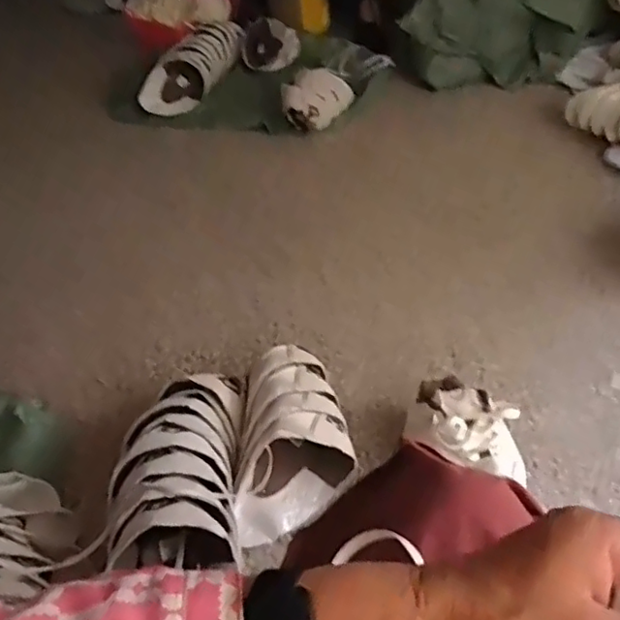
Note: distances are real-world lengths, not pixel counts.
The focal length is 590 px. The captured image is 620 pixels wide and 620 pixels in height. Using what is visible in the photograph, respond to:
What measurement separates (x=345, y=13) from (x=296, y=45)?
246 millimetres

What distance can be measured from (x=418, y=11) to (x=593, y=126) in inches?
21.10

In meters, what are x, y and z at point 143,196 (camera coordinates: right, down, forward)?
(-0.429, -0.294, 1.531)

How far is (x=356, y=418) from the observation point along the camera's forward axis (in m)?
0.983

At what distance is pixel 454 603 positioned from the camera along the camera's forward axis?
0.242 meters

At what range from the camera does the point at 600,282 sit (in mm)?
1132

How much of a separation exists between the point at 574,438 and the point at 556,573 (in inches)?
29.56

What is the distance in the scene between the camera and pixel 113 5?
81.45 inches

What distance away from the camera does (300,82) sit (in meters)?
1.555

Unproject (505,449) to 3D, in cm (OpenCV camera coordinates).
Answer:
(26.8, 19.2, 81.3)

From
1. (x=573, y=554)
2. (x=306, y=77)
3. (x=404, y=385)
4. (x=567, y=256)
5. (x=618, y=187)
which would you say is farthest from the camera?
(x=306, y=77)

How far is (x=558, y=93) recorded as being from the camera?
1605 millimetres

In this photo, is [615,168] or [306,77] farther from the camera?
[306,77]

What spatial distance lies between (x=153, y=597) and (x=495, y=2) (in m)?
1.690

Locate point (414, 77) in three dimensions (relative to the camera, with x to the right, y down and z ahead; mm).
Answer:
(286, -638, 1630)

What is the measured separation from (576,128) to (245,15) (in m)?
1.067

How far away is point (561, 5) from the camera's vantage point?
1601 mm

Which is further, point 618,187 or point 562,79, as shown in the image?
point 562,79

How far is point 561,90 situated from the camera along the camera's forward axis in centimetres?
160.7

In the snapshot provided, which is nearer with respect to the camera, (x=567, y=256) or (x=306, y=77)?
(x=567, y=256)

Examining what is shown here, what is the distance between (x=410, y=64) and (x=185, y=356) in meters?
1.058

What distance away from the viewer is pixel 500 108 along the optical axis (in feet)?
5.200

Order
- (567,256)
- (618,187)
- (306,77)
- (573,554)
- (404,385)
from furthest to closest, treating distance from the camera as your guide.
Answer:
(306,77) → (618,187) → (567,256) → (404,385) → (573,554)
